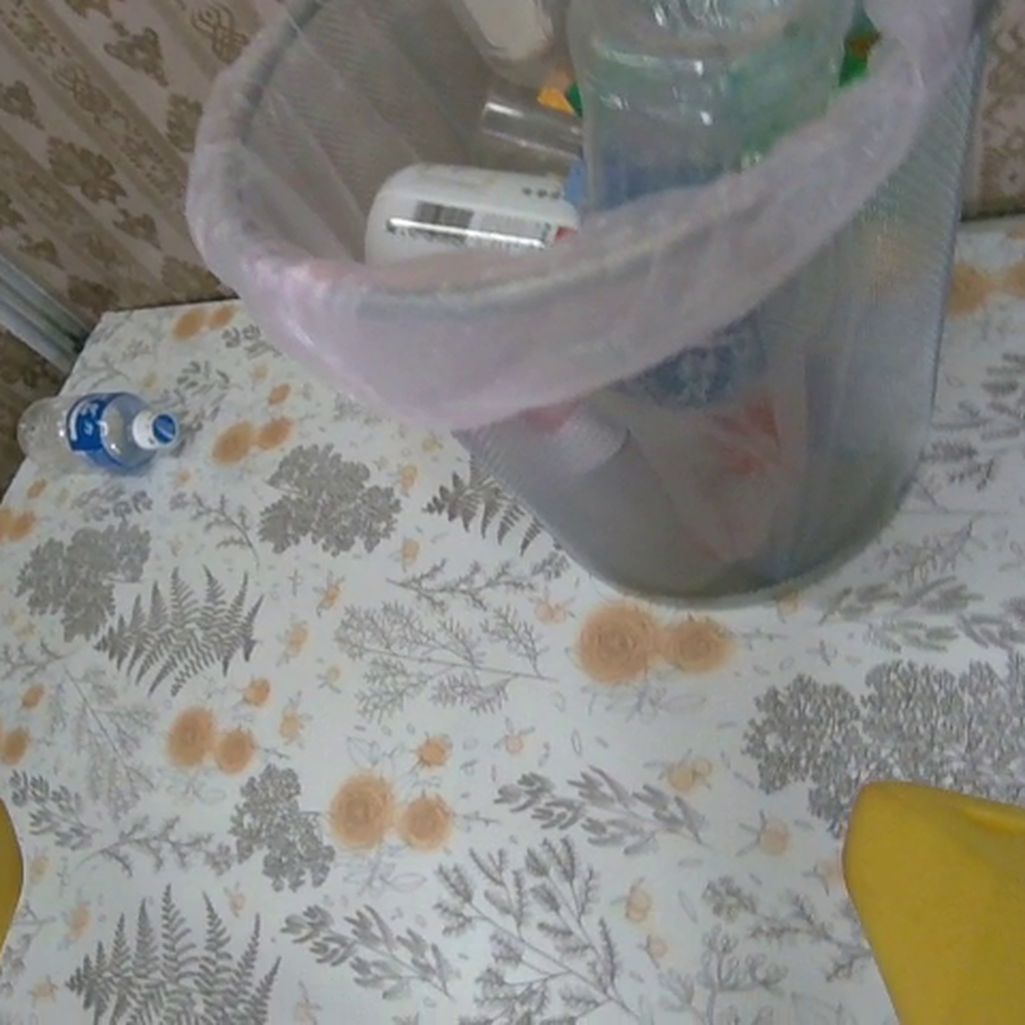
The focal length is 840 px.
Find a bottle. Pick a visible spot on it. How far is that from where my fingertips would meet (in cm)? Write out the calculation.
Where the fingertips would meet: pixel (433, 829), depth: about 9.3 cm
Bottle: pixel (109, 432), depth: about 67.8 cm
Ahead = object depth - fingertip depth = 67.8 - 9.3 = 58.5 cm
Right of the fingertips: about -25.6 cm
Down from the fingertips: about -10.0 cm
Straight-line distance = sqrt(ahead^2 + right^2 + down^2) = sqrt(58.5^2 + (-25.6)^2 + (-10.0)^2) = 64.6 cm
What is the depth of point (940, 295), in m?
0.297
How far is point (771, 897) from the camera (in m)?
0.362
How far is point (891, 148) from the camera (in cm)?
18.6
